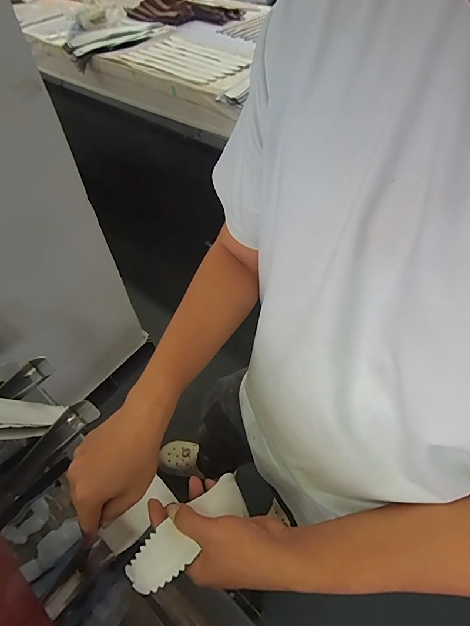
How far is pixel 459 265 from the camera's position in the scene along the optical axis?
7.12 inches

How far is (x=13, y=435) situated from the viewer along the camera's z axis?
0.403 meters

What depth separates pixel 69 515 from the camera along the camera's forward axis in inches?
15.76

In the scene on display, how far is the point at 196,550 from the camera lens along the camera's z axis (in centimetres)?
32.1

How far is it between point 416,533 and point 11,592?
39.8 centimetres

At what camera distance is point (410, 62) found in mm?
177

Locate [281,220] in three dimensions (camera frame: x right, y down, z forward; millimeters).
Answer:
(38, -77, 286)

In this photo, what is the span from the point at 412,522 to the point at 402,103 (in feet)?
1.082

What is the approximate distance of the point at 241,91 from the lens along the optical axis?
1292 mm

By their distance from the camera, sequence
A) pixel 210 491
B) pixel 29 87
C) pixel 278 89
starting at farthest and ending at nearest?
1. pixel 29 87
2. pixel 210 491
3. pixel 278 89

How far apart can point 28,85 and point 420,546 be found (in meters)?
0.894

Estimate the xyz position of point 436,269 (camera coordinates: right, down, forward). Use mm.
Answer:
(111, -24, 190)

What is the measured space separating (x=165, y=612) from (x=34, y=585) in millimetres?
138

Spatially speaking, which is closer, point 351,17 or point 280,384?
point 351,17

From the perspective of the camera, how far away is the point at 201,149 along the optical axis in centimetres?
181.2

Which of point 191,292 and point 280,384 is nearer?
point 280,384

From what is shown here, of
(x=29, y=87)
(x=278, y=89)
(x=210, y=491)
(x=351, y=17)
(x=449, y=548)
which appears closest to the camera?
(x=351, y=17)

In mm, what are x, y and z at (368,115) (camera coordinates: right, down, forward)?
(78, -115, 201)

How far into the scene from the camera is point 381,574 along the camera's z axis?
0.287 meters

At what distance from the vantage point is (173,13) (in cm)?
185.2

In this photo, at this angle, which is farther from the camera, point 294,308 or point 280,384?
point 280,384

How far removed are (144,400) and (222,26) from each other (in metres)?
2.170

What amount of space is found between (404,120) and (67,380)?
1187 mm
